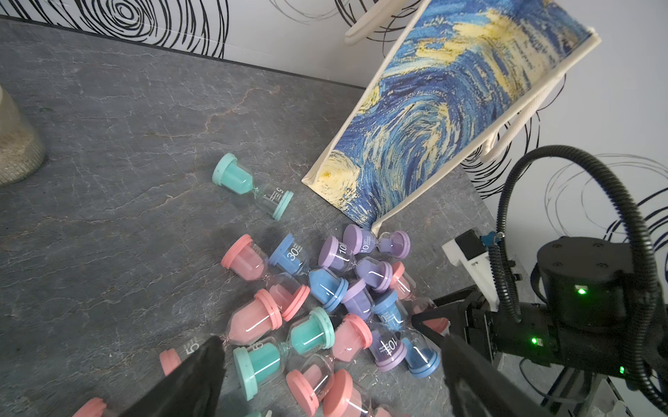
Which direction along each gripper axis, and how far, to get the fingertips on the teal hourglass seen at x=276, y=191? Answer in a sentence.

Using the gripper's own axes, the move from the fingertips to the teal hourglass seen at x=276, y=191 is 2.9 in left, 1.3 in down and 9.0 in forward.

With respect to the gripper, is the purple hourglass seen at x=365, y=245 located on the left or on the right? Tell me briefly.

Right!

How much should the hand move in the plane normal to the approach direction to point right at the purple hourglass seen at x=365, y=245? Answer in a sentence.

It's 2.0 in right and 4.4 in down in the gripper's frame.

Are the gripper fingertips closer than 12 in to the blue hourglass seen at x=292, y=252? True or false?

True

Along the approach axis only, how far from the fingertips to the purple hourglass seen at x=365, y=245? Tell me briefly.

8.9 in along the approach axis.

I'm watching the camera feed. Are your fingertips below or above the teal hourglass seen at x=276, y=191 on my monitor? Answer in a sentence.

In the frame, the fingertips are below the teal hourglass seen at x=276, y=191.

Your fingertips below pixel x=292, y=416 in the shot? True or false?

False.

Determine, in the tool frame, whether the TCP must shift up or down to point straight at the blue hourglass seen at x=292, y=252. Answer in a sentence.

To aim directly at the blue hourglass seen at x=292, y=252, the end effector must shift, in its own frame, down.

